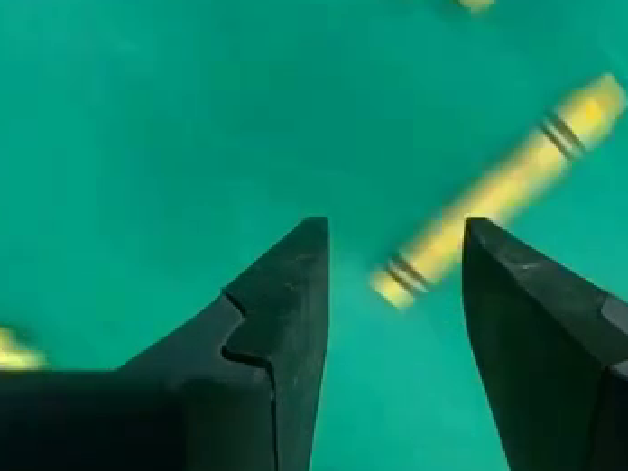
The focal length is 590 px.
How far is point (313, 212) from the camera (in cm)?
17.5
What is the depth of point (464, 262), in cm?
10.6
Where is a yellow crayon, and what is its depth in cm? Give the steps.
Pixel: (574, 129)
Edge pixels: (382, 294), (620, 89)
Size in pixels = √((620 - 382)² + (294 - 89)²) = 314 px
Actual size ≈ 9.4 cm
Depth = focal length × actual size / size in pixels = 590 × 9.4 / 314 = 17.7 cm
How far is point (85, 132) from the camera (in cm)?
16.9
